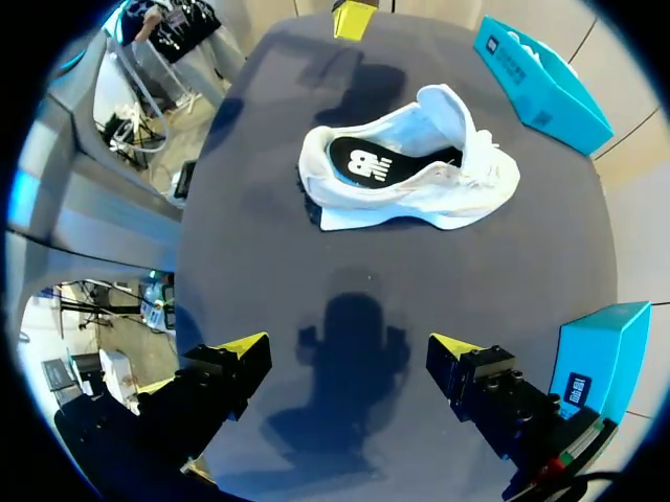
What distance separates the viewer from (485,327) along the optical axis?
0.244 metres

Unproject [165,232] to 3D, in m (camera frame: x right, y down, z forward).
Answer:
(-0.557, -0.075, 0.493)

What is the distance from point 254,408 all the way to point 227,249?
0.765 ft

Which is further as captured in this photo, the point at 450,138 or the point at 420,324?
the point at 420,324

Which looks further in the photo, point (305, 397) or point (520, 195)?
point (520, 195)

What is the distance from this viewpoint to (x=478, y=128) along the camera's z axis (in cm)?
29.0

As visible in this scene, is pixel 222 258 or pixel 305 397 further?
pixel 222 258

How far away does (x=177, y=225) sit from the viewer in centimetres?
54.2

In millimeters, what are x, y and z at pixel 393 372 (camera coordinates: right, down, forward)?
(54, 143, 242)

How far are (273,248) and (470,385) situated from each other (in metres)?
0.261

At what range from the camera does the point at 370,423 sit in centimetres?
23.2

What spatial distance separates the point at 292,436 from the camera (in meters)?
0.231

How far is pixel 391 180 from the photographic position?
0.694ft

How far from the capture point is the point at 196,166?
0.304 m

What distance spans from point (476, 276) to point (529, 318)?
0.404ft

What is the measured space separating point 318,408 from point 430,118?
0.363 metres

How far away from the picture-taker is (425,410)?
23.1 centimetres
